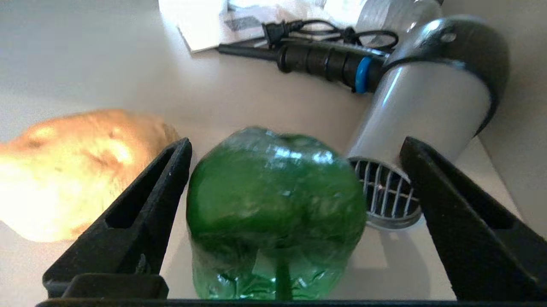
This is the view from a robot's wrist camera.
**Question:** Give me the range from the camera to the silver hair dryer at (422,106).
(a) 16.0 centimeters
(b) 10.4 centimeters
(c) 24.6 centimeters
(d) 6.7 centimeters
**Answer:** (a) 16.0 centimeters

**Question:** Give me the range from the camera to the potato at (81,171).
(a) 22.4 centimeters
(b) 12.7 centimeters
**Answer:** (b) 12.7 centimeters

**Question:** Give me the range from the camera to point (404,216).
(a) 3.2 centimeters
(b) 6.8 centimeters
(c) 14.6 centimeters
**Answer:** (c) 14.6 centimeters

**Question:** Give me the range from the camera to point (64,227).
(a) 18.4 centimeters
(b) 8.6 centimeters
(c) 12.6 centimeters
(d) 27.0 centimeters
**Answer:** (c) 12.6 centimeters

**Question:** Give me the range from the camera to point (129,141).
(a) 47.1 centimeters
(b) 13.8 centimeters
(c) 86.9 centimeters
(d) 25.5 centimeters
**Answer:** (b) 13.8 centimeters

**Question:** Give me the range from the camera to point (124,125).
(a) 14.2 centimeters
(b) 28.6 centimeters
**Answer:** (a) 14.2 centimeters

